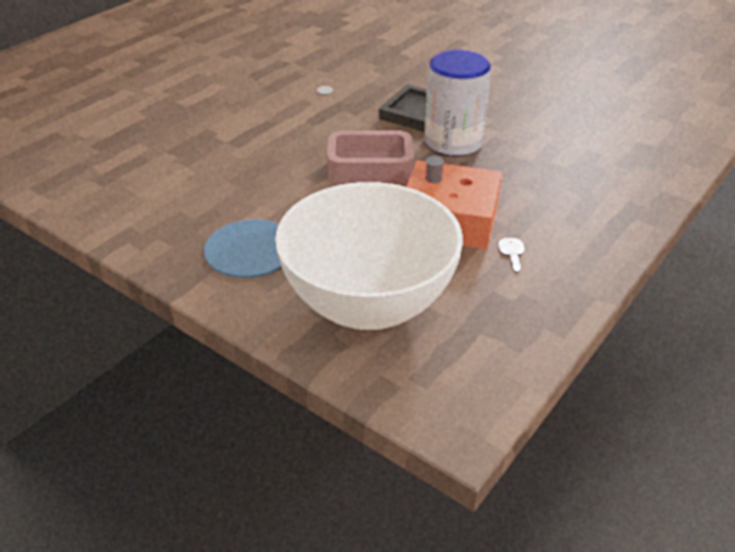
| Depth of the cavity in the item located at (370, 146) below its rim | 24 millimetres |
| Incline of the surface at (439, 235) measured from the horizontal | 72° |
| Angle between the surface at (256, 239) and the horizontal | 0° |
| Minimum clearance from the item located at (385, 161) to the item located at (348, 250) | 135 millimetres |
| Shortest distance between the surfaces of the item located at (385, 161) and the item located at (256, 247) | 102 millimetres |
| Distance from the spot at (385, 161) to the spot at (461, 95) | 120 millimetres |
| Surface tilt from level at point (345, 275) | 42° |
